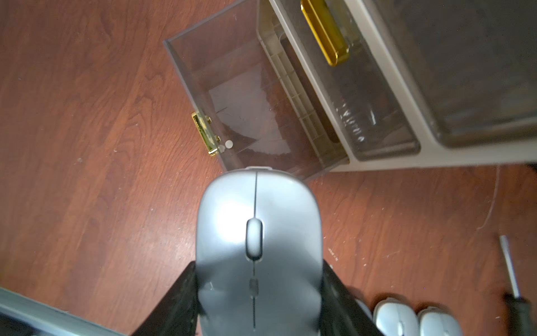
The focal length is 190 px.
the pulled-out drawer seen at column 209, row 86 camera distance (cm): 25.5
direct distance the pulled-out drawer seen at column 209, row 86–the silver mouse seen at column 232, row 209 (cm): 22.0
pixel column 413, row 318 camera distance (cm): 24.8
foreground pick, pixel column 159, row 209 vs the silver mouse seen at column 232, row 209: silver mouse seen at column 232, row 209
